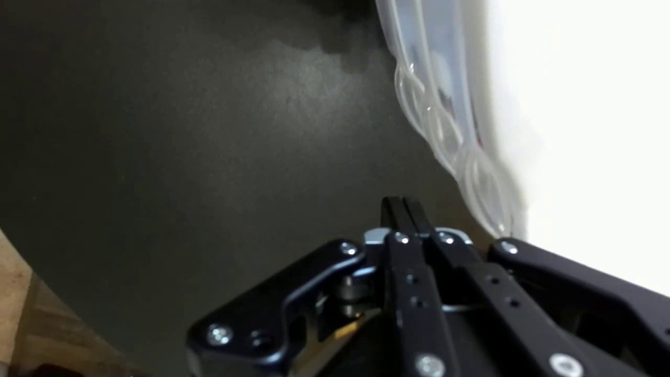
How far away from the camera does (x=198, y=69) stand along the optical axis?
0.914ft

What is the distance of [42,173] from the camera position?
309mm

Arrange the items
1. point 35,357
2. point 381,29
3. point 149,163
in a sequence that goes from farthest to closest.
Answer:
point 35,357 → point 149,163 → point 381,29

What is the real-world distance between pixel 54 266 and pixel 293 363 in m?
0.37

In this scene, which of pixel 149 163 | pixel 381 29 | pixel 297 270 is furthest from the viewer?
pixel 149 163

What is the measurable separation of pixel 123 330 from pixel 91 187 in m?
0.18

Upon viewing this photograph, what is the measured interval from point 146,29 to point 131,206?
0.15m

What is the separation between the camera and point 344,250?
119mm

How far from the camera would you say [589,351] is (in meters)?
0.08

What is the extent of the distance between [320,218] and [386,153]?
0.281 feet

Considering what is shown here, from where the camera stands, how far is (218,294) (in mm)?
392

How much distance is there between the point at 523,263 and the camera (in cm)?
11.4

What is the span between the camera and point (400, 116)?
0.31m

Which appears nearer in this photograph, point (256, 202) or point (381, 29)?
point (381, 29)

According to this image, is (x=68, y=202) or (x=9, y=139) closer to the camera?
(x=9, y=139)

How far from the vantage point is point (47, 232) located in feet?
1.11

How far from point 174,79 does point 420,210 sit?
0.22 m

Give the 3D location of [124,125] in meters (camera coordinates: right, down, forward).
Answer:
(-0.162, -0.049, 0.295)

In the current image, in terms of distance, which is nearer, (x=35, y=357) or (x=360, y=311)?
(x=360, y=311)

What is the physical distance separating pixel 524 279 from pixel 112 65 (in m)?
0.29

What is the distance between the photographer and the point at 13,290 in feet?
4.74

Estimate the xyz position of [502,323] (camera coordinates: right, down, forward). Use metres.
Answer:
(0.036, 0.029, 0.082)

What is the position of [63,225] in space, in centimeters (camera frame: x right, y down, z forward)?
(-23.9, 3.2, 33.6)
